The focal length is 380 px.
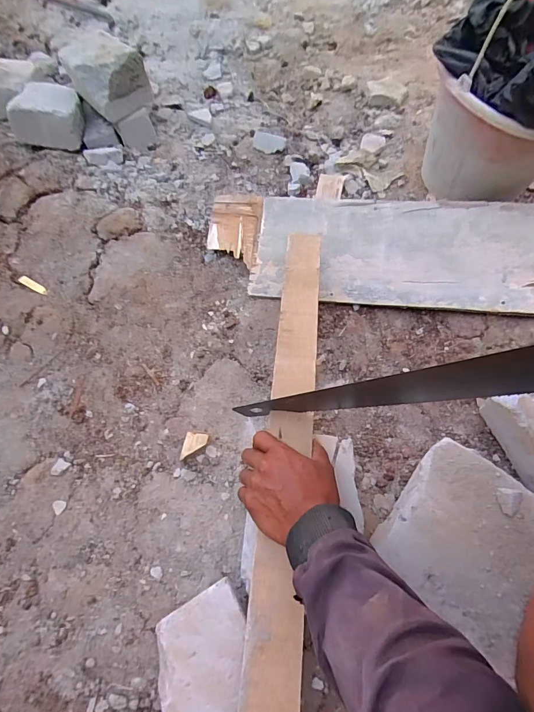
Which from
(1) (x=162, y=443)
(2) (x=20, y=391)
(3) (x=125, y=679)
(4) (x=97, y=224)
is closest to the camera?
(3) (x=125, y=679)

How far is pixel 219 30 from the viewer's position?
3.807 ft

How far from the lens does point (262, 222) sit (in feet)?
2.326

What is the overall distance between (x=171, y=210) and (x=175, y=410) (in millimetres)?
424

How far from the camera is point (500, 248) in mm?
641

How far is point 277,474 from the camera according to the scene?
0.391 meters

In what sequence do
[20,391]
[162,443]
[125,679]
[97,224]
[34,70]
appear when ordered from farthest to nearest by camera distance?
[34,70], [97,224], [20,391], [162,443], [125,679]

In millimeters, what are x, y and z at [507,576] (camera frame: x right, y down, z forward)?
(262, 240, 403)

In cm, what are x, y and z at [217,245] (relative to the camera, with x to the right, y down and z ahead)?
(-9.1, -20.2, 71.1)

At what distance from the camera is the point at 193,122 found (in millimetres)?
954

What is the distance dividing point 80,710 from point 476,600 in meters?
0.462

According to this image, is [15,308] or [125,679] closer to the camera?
[125,679]

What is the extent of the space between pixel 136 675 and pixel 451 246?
757 millimetres

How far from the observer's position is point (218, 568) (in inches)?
19.02

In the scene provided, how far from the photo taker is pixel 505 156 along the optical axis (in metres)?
0.599

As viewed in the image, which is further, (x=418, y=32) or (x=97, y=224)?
(x=418, y=32)

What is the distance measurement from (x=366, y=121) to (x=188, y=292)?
607 millimetres

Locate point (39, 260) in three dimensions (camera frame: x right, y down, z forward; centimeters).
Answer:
(-44.1, -18.5, 75.5)

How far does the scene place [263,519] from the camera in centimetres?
38.6

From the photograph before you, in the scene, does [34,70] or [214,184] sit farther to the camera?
[34,70]

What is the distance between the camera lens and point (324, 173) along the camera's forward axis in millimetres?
838

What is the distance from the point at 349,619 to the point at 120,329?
57.4 cm

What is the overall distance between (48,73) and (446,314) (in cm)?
122.3
